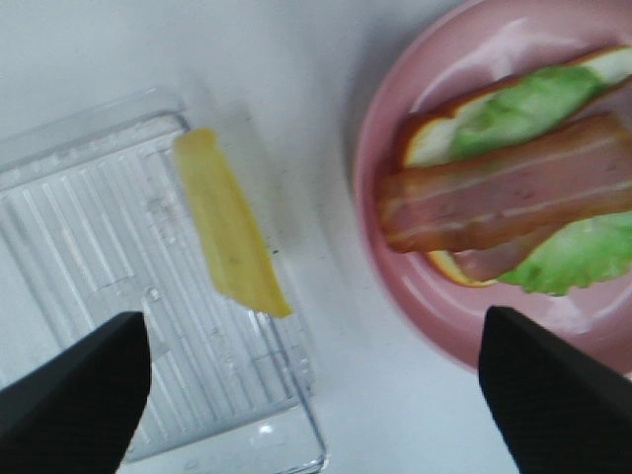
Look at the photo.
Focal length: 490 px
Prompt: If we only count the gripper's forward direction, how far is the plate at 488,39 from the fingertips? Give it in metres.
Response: Approx. 0.163 metres

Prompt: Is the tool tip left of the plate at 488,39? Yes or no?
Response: Yes

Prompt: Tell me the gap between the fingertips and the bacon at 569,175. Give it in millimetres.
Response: Approx. 175 millimetres

